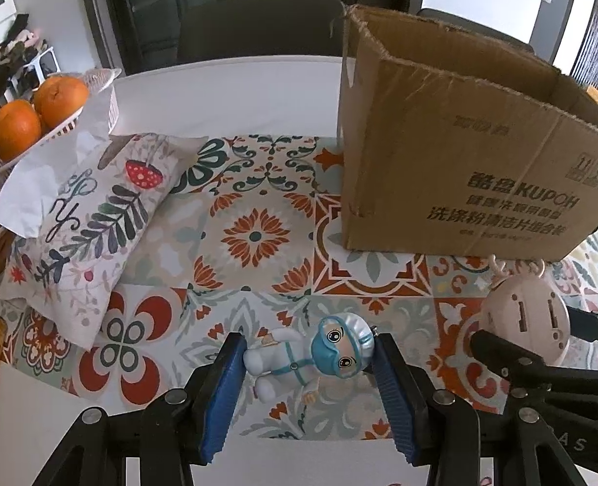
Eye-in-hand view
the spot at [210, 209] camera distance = 10.3 in
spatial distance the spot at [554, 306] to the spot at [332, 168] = 9.1 in
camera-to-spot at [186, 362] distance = 7.2 in
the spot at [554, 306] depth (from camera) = 5.3 in
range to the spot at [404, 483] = 5.2 in
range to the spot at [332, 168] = 11.4 in
